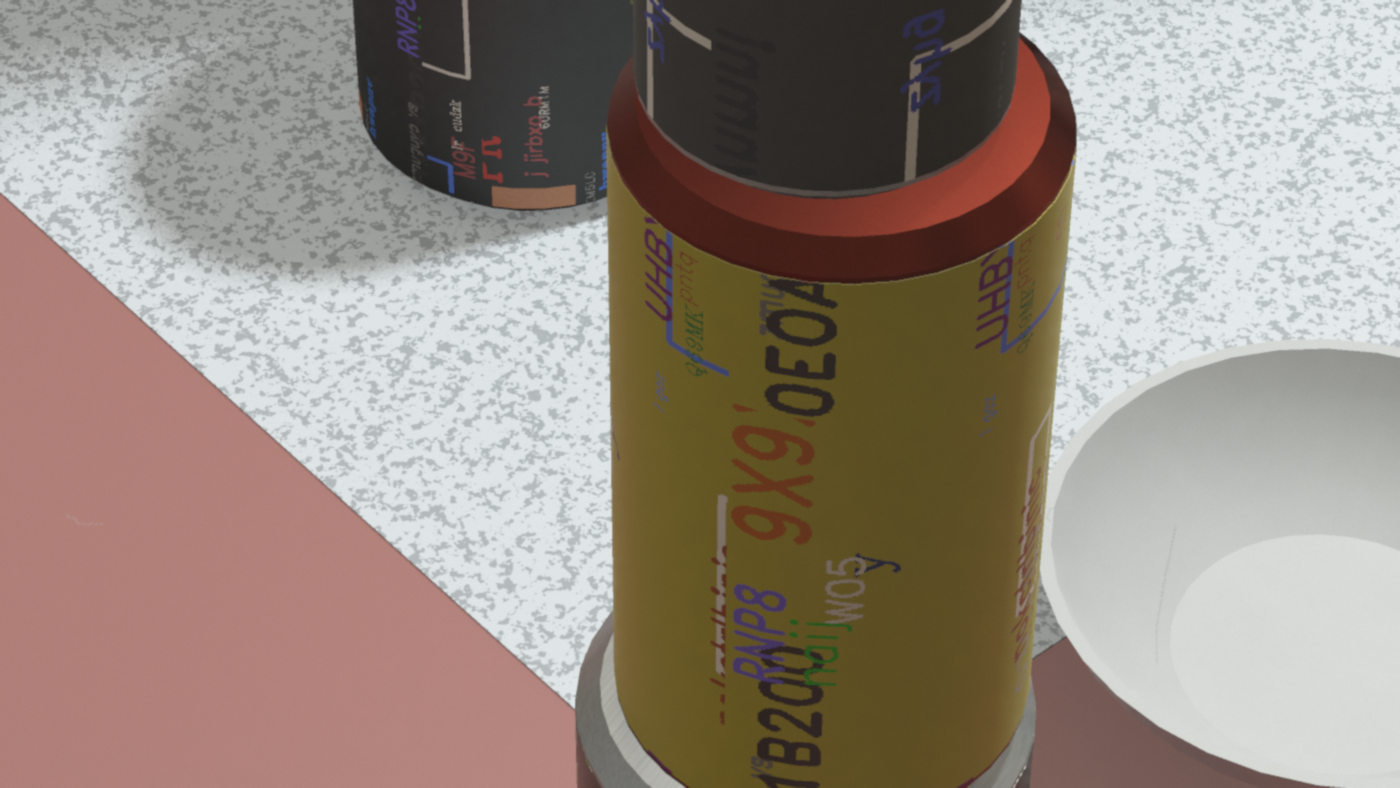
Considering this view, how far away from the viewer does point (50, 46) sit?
3.319ft

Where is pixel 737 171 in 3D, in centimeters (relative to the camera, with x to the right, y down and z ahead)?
(0.5, -3.0, 56.2)

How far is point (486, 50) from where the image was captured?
3.048ft

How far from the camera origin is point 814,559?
60.0 cm

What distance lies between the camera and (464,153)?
952 mm

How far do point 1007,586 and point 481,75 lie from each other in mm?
341

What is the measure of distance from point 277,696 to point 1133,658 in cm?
17.6

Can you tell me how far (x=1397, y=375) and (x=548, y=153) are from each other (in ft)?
0.66

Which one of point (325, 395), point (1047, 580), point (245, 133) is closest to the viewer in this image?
point (1047, 580)

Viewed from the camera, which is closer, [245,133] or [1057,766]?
[1057,766]

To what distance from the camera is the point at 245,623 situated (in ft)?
2.87

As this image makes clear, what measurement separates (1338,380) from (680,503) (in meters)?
0.32

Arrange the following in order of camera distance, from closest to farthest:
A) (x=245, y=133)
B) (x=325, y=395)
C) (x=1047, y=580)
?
1. (x=1047, y=580)
2. (x=325, y=395)
3. (x=245, y=133)

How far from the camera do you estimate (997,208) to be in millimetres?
568

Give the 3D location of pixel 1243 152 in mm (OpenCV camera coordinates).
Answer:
(128, -57, 985)

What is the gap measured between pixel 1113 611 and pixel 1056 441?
6.5 cm

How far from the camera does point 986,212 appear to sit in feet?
1.86

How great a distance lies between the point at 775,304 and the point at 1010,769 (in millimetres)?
123

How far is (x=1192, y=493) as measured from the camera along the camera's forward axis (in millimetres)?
885

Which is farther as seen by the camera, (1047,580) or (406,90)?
(406,90)

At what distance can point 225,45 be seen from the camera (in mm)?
1012

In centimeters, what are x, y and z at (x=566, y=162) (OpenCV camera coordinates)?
(-3.0, -5.3, 95.2)
